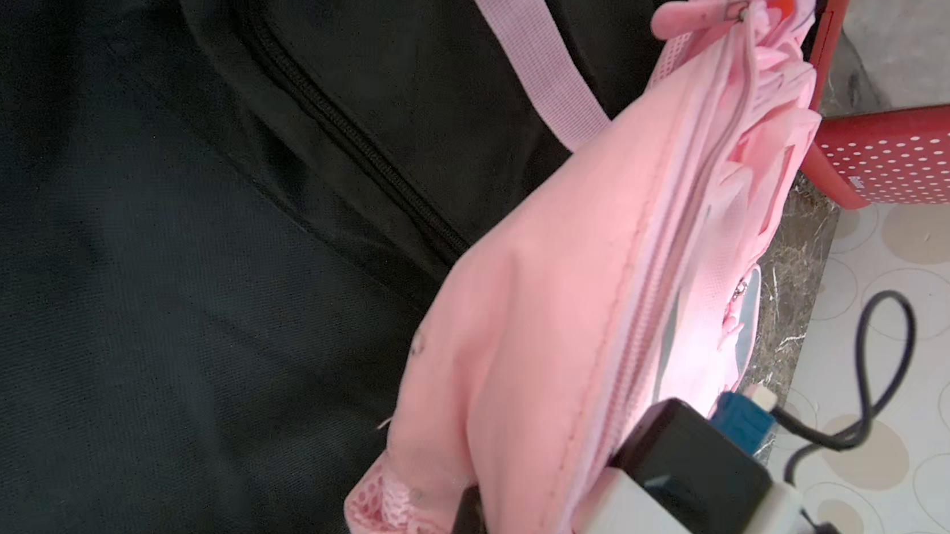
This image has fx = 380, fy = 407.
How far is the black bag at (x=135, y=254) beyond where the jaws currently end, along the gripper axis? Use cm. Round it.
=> about 6 cm
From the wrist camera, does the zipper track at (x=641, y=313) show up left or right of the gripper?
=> right
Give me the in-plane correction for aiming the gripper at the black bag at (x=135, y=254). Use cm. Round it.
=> 13 cm left, then 4 cm up
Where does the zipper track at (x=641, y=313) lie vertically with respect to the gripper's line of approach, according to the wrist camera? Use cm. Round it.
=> 5 cm up
